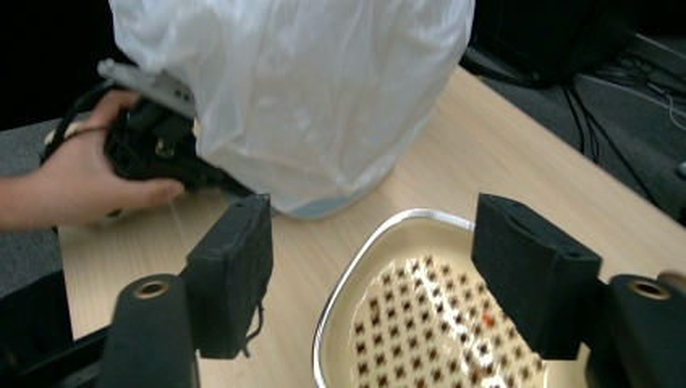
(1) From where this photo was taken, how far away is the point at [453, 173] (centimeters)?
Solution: 43.7cm
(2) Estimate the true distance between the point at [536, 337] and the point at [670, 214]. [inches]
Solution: 63.2in
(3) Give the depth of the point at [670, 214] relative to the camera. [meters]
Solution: 1.229m
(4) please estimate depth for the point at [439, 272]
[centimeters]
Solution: 23.6cm
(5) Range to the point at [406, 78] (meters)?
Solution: 0.253m
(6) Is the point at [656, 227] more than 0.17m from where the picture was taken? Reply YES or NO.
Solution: YES
